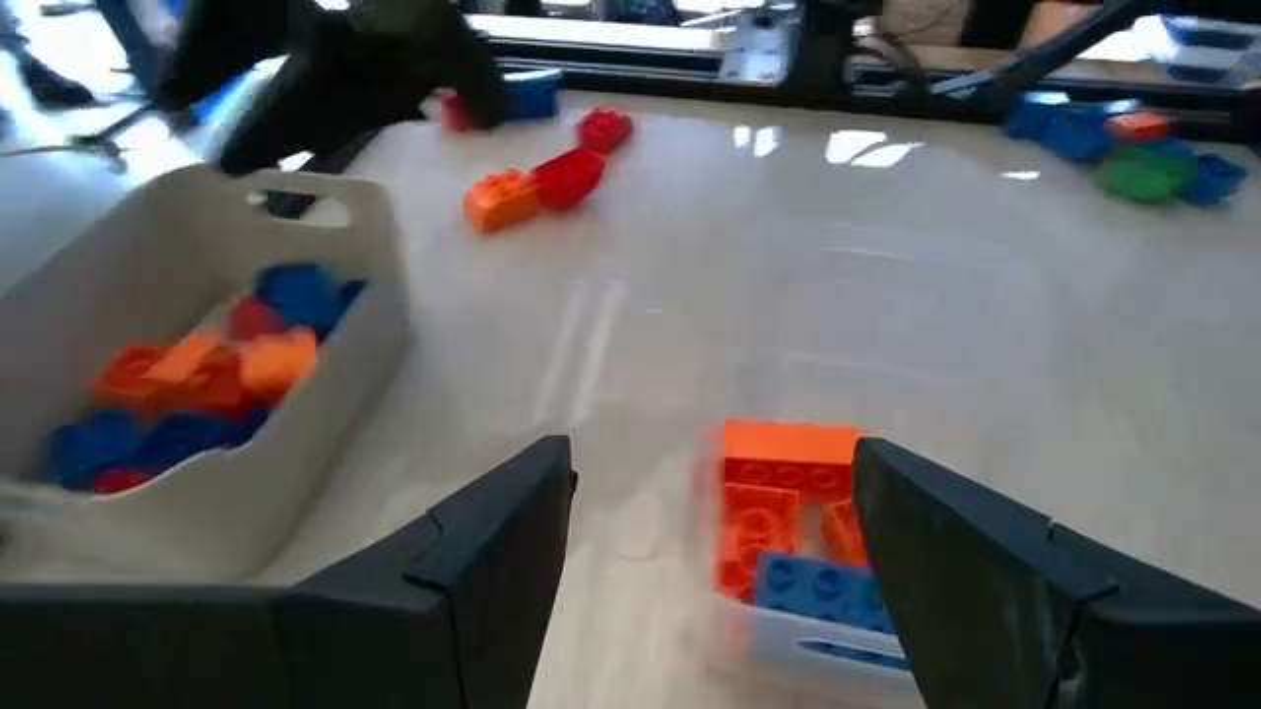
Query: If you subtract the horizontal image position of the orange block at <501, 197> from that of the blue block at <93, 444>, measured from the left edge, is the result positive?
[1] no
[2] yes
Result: 1
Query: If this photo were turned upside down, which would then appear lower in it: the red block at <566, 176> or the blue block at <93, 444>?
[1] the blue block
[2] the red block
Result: 2
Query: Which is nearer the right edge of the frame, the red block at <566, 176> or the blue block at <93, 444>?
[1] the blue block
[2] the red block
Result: 2
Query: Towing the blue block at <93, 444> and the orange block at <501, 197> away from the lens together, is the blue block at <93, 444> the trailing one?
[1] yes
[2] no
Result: 1
